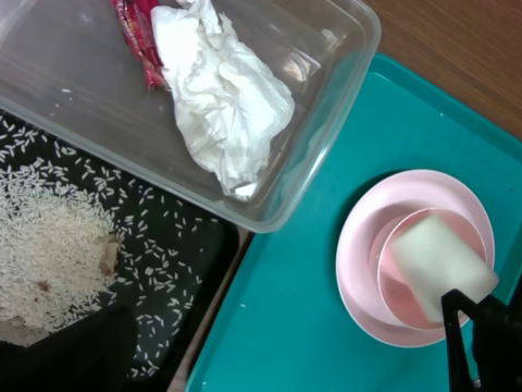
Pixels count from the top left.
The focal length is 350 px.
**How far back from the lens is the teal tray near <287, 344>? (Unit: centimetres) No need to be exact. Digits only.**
36

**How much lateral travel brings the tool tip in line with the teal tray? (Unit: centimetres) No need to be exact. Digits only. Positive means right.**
-2

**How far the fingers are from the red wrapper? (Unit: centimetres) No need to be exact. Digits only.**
27

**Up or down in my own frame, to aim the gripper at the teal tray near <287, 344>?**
down

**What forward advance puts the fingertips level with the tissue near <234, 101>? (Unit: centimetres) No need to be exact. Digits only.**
23

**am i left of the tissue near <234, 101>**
no

